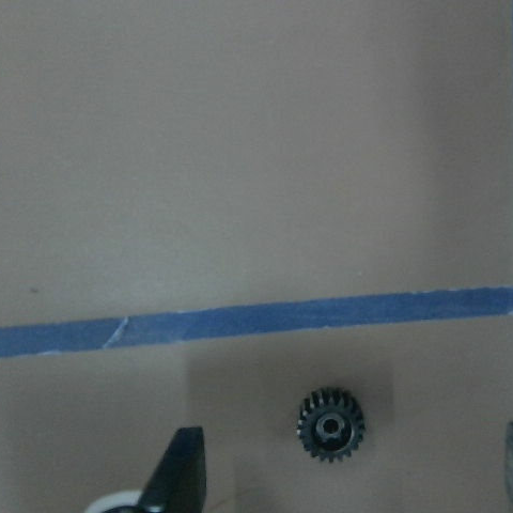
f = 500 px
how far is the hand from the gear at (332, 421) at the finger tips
0.3 inches
